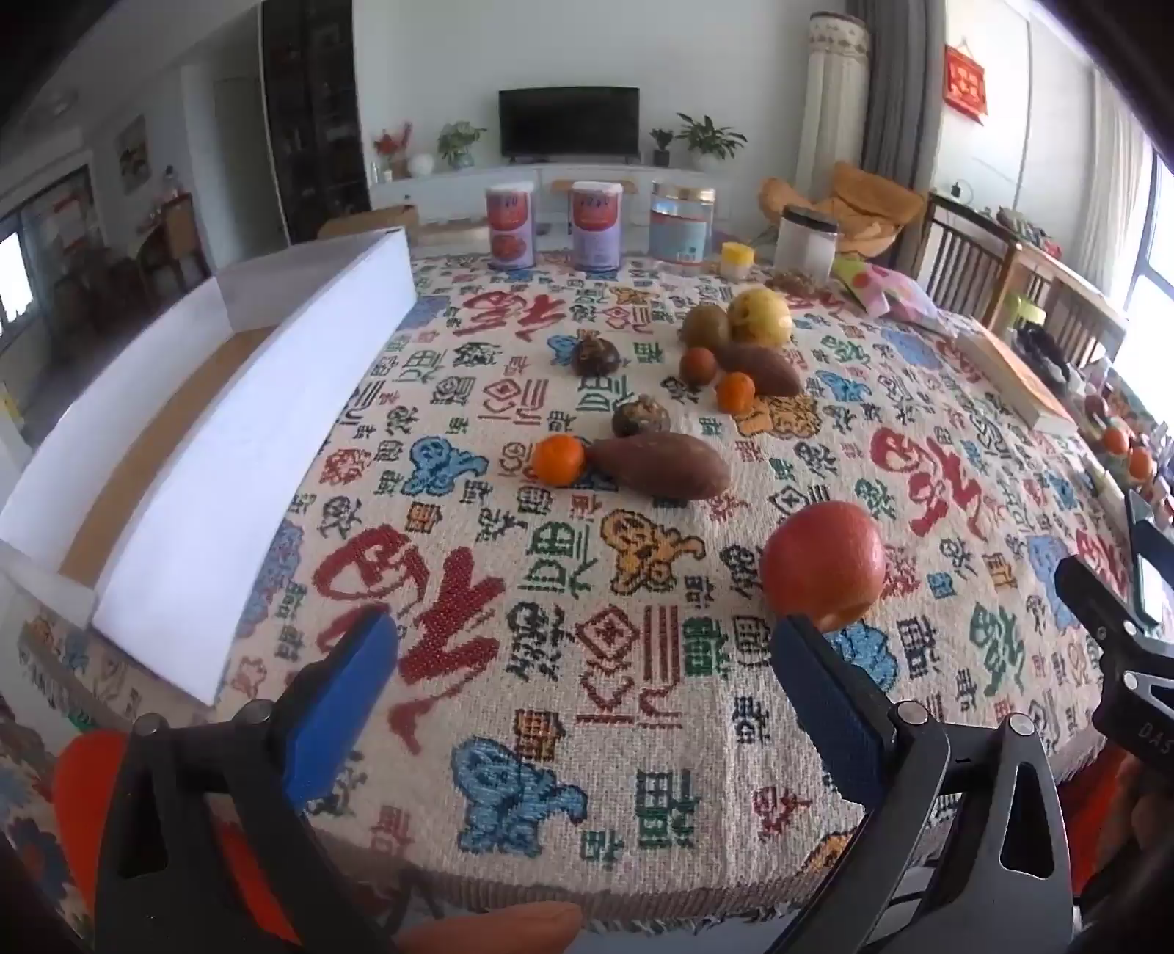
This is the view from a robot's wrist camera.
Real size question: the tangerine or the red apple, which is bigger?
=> the red apple
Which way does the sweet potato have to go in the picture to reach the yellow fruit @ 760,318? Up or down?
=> up
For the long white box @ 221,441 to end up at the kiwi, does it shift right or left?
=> right
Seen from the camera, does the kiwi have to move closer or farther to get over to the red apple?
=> closer
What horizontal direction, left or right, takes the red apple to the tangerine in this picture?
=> left
